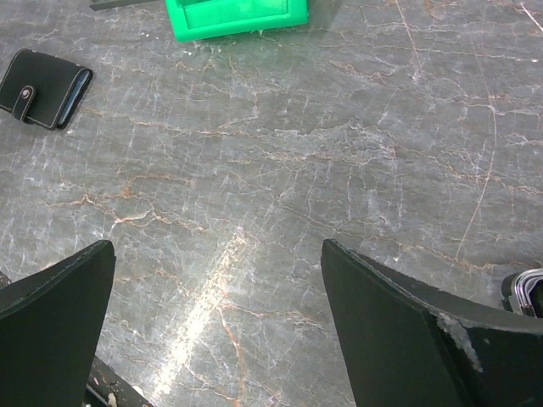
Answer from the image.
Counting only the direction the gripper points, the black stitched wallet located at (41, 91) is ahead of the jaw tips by 265 mm.
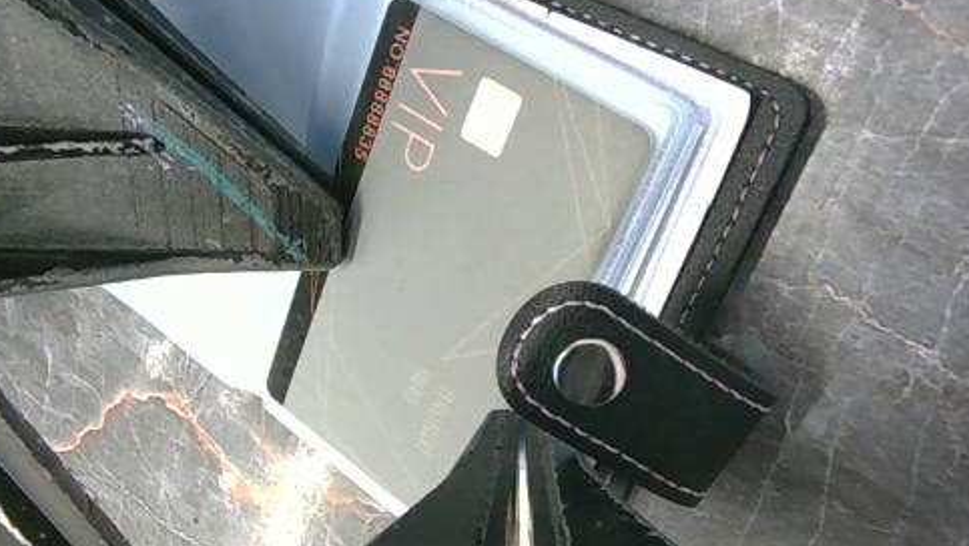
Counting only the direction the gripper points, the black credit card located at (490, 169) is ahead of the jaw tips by 31 mm.
